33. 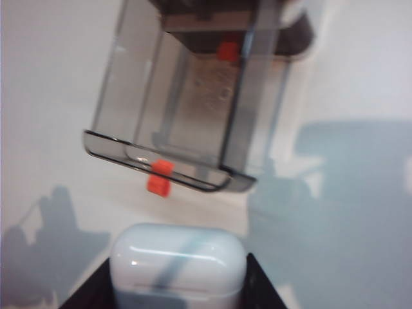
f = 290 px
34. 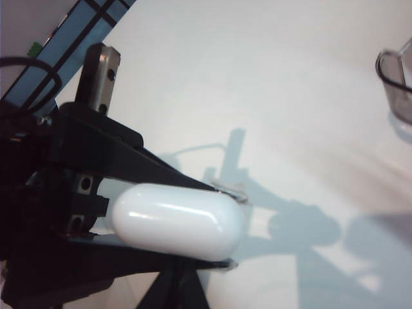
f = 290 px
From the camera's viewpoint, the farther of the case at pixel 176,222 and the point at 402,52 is the point at 402,52.
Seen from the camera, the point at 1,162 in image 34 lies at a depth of 141 mm.
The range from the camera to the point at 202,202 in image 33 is 273 mm.
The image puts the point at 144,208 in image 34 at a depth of 91 mm.
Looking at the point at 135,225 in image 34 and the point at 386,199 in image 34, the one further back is the point at 386,199 in image 34.
